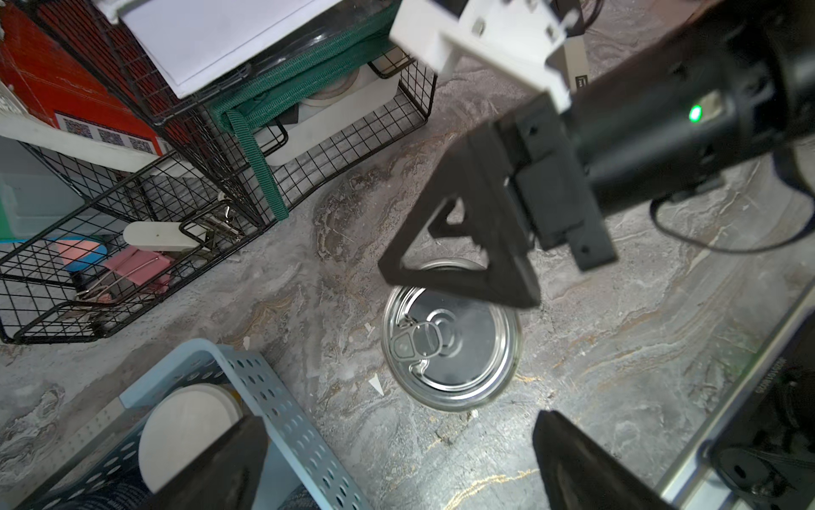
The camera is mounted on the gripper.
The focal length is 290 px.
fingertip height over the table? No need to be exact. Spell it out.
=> eighteen centimetres
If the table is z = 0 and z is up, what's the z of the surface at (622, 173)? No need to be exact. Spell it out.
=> nineteen centimetres
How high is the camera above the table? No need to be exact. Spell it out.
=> twenty-eight centimetres
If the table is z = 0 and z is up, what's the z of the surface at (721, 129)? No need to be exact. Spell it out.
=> twenty centimetres
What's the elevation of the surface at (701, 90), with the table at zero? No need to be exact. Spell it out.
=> twenty centimetres
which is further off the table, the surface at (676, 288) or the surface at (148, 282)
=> the surface at (148, 282)
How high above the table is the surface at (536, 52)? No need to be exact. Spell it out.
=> nineteen centimetres
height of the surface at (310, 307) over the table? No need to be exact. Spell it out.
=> zero centimetres
